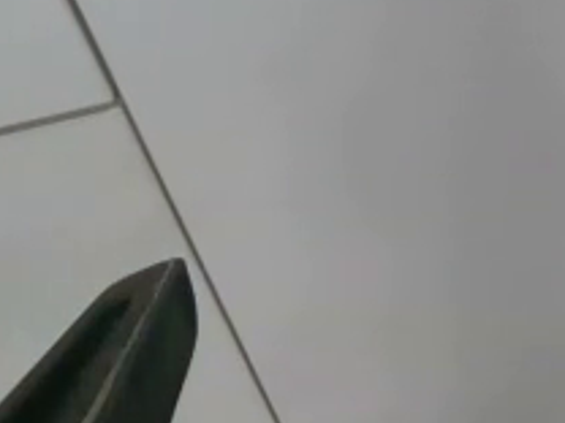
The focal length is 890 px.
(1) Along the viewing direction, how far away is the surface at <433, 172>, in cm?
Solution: 36.2 cm.
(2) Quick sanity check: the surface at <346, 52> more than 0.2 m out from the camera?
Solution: Yes.
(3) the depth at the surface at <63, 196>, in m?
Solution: 0.356 m.
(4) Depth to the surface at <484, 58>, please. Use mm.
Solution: The camera is 328 mm from the surface at <484, 58>.
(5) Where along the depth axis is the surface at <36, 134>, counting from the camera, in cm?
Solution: The camera is 33.7 cm from the surface at <36, 134>.
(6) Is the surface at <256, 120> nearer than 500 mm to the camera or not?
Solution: Yes.
